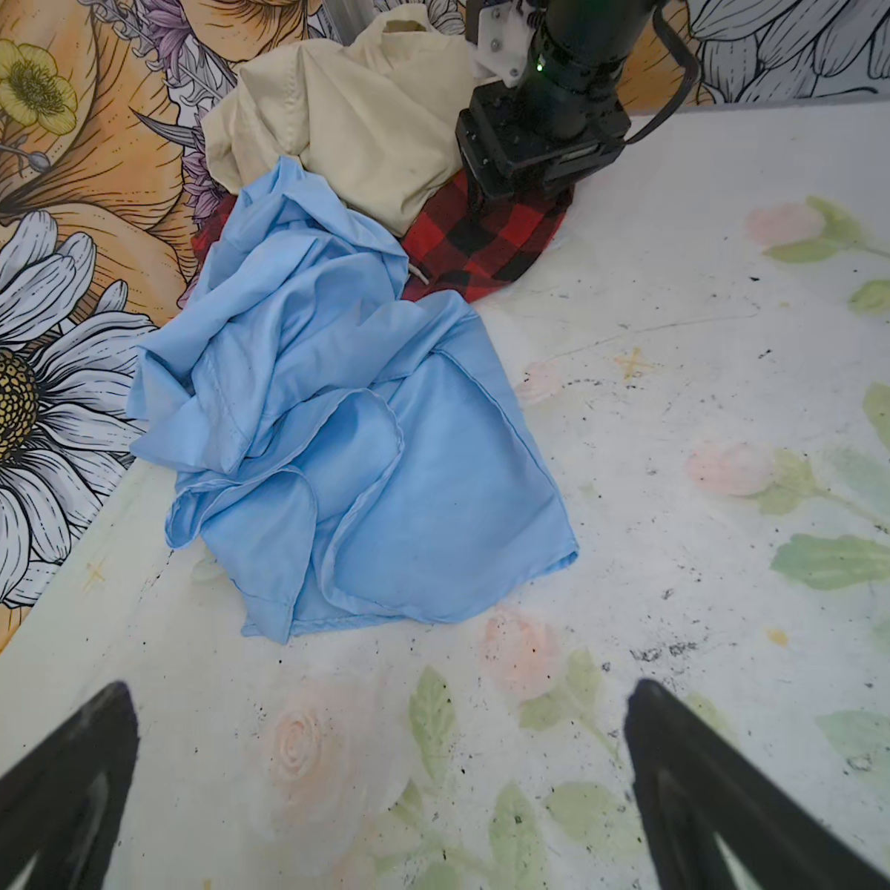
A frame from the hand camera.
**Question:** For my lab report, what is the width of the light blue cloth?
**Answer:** Close to 0.260 metres.

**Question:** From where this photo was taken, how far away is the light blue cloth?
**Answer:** Close to 0.369 metres.

